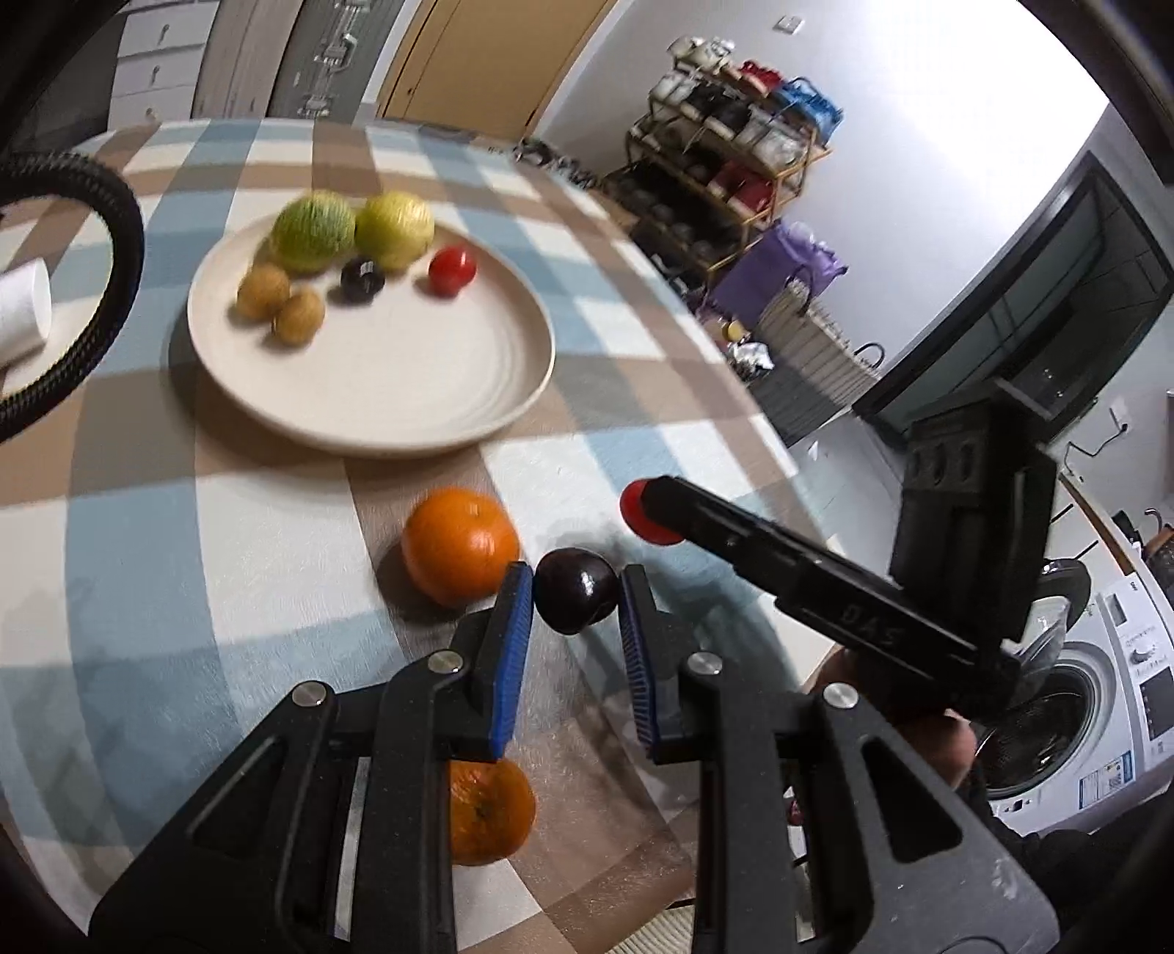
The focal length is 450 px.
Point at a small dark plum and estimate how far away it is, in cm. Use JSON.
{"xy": [577, 584], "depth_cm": 11.8}
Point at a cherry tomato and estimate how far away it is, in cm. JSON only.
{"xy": [454, 266], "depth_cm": 24.4}
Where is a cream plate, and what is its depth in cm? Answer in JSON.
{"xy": [409, 372], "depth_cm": 21.3}
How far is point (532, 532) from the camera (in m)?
0.200
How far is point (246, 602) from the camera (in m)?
0.119
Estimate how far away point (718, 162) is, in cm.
139.2
